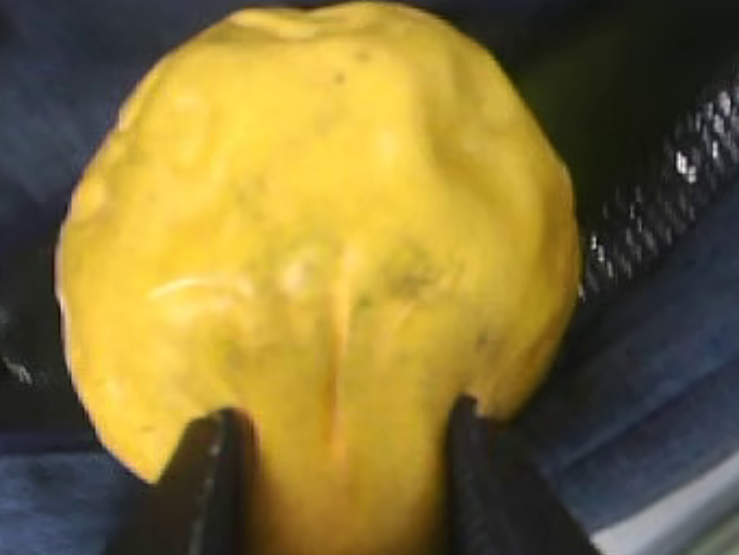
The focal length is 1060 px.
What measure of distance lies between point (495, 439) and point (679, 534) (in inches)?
7.40

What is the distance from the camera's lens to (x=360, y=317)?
10.9cm

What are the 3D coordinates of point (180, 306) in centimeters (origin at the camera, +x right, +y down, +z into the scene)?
(-2.0, 0.3, 11.1)

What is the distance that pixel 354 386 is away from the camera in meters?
0.108

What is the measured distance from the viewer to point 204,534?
90 millimetres

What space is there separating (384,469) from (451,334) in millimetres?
16

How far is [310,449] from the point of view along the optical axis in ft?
0.351

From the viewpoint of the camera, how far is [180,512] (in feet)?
0.307

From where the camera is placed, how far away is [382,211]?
0.111 m

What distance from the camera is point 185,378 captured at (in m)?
0.111

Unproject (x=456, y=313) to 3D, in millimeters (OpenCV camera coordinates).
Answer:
(9, 4, 113)

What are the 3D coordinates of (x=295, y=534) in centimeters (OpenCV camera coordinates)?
(-0.7, 2.5, 10.6)

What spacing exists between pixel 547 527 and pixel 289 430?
0.029 metres

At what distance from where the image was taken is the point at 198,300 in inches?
4.34

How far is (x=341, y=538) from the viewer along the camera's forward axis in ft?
0.345

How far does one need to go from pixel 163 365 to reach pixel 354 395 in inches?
0.82

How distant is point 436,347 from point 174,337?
28 millimetres
